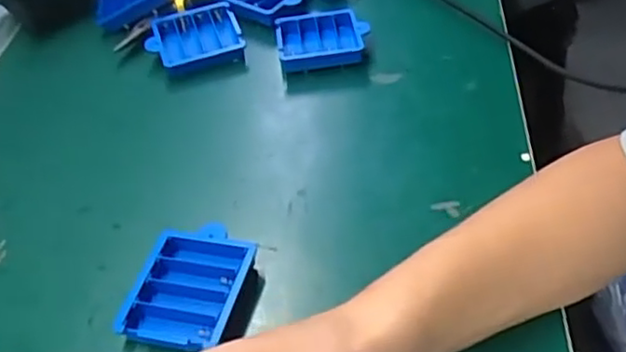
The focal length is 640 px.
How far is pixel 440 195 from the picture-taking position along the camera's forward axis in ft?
1.45

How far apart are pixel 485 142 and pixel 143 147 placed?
25.8 cm

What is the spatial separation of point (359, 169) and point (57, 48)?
12.42 inches

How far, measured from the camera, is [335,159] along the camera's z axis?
0.47 meters

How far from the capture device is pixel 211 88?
547 millimetres

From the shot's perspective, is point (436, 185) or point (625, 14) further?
point (625, 14)

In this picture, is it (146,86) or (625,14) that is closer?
(146,86)

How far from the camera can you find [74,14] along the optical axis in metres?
0.61

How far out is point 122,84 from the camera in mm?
556

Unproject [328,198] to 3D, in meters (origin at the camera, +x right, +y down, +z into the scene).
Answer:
(0.011, 0.015, 0.447)

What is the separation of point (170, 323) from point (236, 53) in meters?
0.25

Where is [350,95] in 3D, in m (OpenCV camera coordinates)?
(0.031, -0.065, 0.517)

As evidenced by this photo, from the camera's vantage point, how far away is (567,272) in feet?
1.14

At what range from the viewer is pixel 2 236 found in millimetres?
458

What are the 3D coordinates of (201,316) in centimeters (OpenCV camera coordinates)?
(-6.4, 8.0, 38.8)

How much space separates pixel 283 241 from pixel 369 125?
117mm

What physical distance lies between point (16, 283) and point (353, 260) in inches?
8.51

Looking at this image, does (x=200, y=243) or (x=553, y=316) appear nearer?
(x=553, y=316)

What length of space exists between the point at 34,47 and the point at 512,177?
1.435 ft

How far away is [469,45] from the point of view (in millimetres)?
538

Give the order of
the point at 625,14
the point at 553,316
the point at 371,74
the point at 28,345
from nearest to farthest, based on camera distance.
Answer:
the point at 553,316
the point at 28,345
the point at 371,74
the point at 625,14

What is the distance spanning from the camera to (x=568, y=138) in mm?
1237

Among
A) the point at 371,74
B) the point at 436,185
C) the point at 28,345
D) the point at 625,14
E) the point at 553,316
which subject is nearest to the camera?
the point at 553,316
